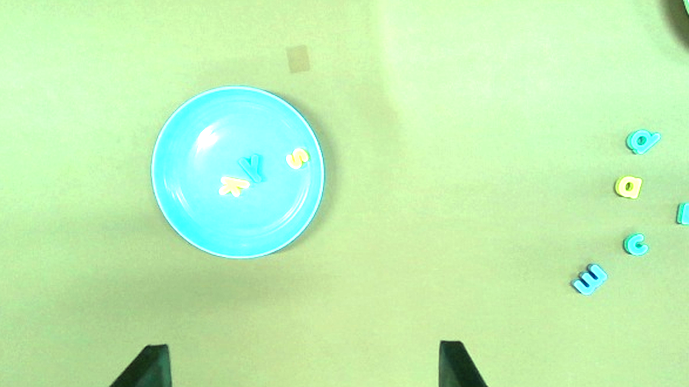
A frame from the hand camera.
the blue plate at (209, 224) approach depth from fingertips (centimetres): 38.2
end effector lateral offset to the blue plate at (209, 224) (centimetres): left 14.2
